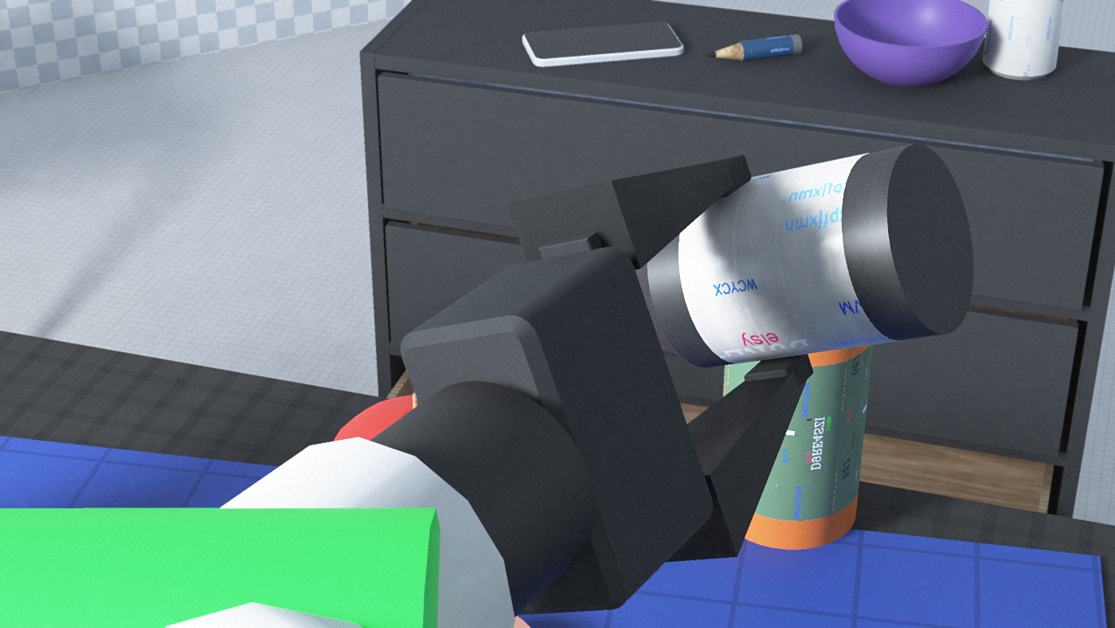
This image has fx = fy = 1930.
Q: Okay, the point at [193, 272] versus the bottle located at [817, 262]: which one's closer to the camera? Tell me briefly.
A: The bottle located at [817, 262] is nearer.
Q: Okay, the point at [599, 235] versus the point at [845, 483]: which one's closer to the camera? Tell me briefly.
A: The point at [599, 235] is nearer.
Q: Okay, the point at [873, 475] versus the point at [808, 520]: which one's closer to the camera? Tell me briefly.
A: The point at [808, 520] is nearer.
Q: Okay, the point at [497, 75] versus the point at [407, 402]: which one's closer to the camera? Tell me briefly.
A: The point at [407, 402] is nearer.
Q: If you stretched a string from the bottle located at [817, 262] straight to the point at [407, 402], how long would it be? A rough figure will do. Tell me briefly.
A: About 24 centimetres, straight-line.
Q: What's the spatial distance between the point at [497, 75] and the point at [845, 483]? A rough figure will do. Tell me briefly.
A: Estimated: 104 centimetres.
